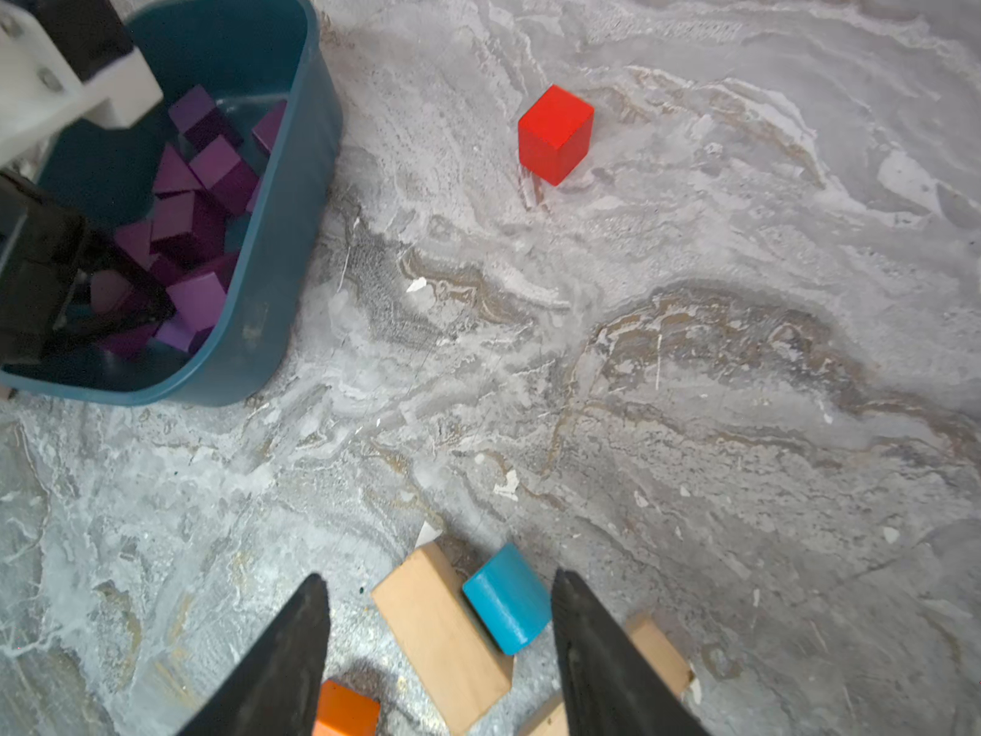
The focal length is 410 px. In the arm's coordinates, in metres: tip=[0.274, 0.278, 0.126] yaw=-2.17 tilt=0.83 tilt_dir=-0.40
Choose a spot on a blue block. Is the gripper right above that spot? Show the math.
Blue block: pixel (508, 602)
Spot straight below the gripper: (490, 563)
Gap right in the image ≈ 0.006 m
Gap up in the image ≈ -0.013 m
Image right, in the arm's axes = (cos(yaw), sin(yaw)) = (cos(-2.17), sin(-2.17)) = (-0.564, -0.826)
Image up, in the arm's axes = (-sin(yaw), cos(yaw)) = (0.826, -0.564)
Move = gap right * image right + gap up * image up = 0.006 * (-0.564, -0.826) + (-0.013) * (0.826, -0.564) = (-0.014, 0.002) m
Goal = tip + move = (0.274, 0.278) + (-0.014, 0.002) = (0.260, 0.280) m
Length of the move = sqrt((-0.014)^2 + 0.002^2) = 0.014 m
Lined up (within 0.02 m)? 0.014 < 0.02, so yes
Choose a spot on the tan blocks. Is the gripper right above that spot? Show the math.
Tan blocks: pixel (440, 644)
Spot straight below the gripper: (490, 563)
Gap right in the image ≈ -0.022 m
Gap up in the image ≈ -0.028 m
Image right, in the arm's axes = (cos(yaw), sin(yaw)) = (cos(-2.17), sin(-2.17)) = (-0.564, -0.826)
Image up, in the arm's axes = (-sin(yaw), cos(yaw)) = (0.826, -0.564)
Move = gap right * image right + gap up * image up = -0.022 * (-0.564, -0.826) + (-0.028) * (0.826, -0.564) = (-0.011, 0.034) m
Goal = tip + move = (0.274, 0.278) + (-0.011, 0.034) = (0.263, 0.312) m
Length of the move = sqrt((-0.011)^2 + 0.034^2) = 0.036 m
Lined up (within 0.02 m)? 0.036 >= 0.02, so no
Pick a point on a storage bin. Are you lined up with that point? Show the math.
Storage bin: pixel (295, 243)
Spot straight below the gripper: (490, 563)
Gap right in the image ≈ -0.110 m
Gap up in the image ≈ 0.159 m
Image right, in the arm's axes = (cos(yaw), sin(yaw)) = (cos(-2.17), sin(-2.17)) = (-0.564, -0.826)
Image up, in the arm's axes = (-sin(yaw), cos(yaw)) = (0.826, -0.564)
Move = gap right * image right + gap up * image up = -0.110 * (-0.564, -0.826) + 0.159 * (0.826, -0.564) = (0.193, 0.001) m
Goal = tip + move = (0.274, 0.278) + (0.193, 0.001) = (0.467, 0.279) m
Length of the move = sqrt(0.193^2 + 0.001^2) = 0.193 m
Lined up (within 0.02 m)? 0.193 >= 0.02, so no
